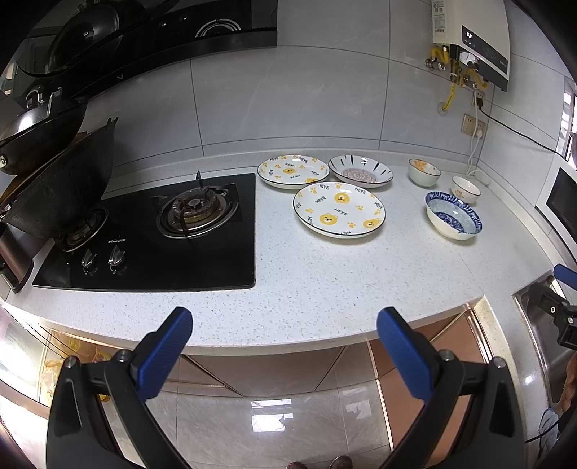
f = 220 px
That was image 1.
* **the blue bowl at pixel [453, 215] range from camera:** 458 millimeters
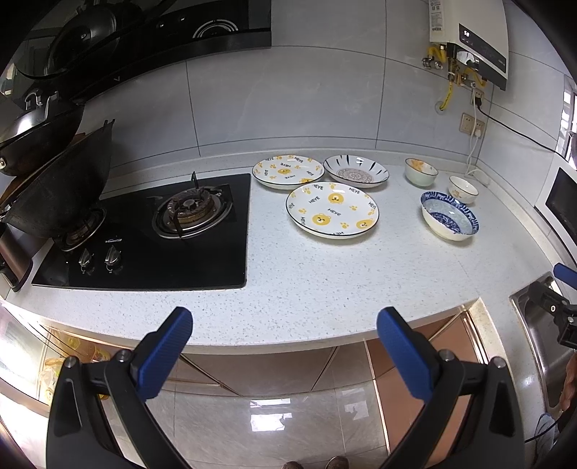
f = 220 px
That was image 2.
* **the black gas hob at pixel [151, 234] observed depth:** 426 millimeters
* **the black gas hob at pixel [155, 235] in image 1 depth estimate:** 422 millimeters
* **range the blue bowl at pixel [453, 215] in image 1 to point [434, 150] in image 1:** 374 millimeters
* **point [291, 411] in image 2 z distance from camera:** 773 millimeters
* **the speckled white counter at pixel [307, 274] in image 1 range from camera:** 352 millimeters
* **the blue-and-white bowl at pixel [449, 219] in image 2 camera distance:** 454 millimeters
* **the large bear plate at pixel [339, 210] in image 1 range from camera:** 471 millimeters
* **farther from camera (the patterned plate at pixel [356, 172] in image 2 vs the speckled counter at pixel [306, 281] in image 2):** the patterned plate
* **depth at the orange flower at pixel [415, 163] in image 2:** 606 millimeters
